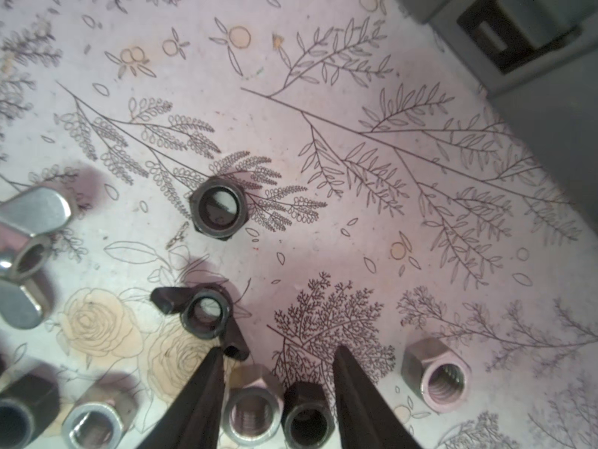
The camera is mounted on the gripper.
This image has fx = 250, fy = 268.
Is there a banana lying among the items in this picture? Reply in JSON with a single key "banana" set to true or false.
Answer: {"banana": false}
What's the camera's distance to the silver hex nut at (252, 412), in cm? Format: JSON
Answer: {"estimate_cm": 10.3}
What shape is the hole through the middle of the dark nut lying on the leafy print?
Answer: Round
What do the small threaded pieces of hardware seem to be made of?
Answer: Metal
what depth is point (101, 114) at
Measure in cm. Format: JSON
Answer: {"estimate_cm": 9.2}
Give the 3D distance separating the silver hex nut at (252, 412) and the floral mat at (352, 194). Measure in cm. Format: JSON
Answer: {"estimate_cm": 9.4}
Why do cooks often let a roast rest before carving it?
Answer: Resting lets the juices settle back through the meat so that fewer run out when it is cut.
